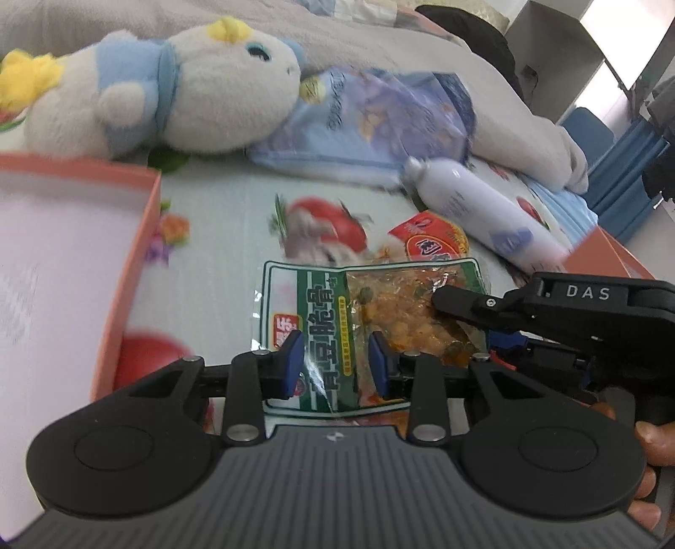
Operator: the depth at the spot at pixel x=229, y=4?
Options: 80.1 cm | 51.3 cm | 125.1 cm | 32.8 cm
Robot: 32.8 cm
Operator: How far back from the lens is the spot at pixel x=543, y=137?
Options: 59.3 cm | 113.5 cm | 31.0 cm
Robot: 59.3 cm
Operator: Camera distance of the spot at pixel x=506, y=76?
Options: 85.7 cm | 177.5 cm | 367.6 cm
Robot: 85.7 cm
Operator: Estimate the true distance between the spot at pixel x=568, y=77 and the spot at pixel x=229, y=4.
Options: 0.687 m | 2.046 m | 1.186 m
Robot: 2.046 m
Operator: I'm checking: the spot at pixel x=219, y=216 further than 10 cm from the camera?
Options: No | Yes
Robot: Yes
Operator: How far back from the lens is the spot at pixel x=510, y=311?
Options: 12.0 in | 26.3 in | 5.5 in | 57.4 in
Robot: 5.5 in
